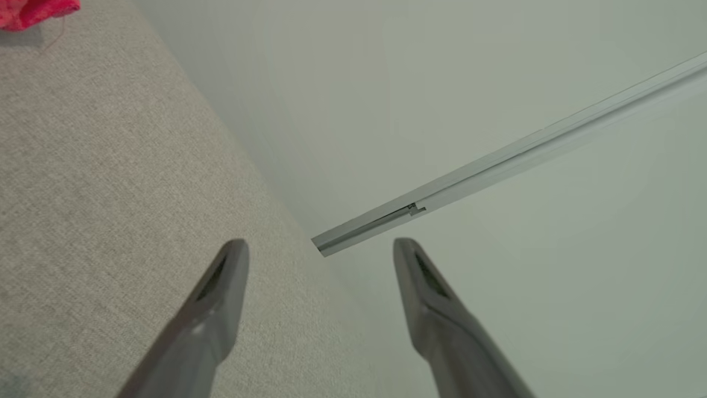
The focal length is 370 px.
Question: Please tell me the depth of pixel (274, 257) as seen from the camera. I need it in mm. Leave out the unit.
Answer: 340

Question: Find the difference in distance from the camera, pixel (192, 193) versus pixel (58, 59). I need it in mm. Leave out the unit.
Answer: 61

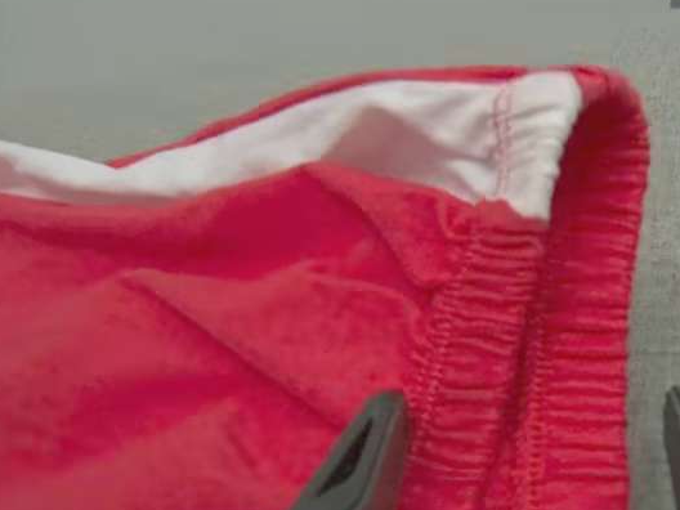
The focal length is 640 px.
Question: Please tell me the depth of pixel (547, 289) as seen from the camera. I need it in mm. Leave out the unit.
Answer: 112

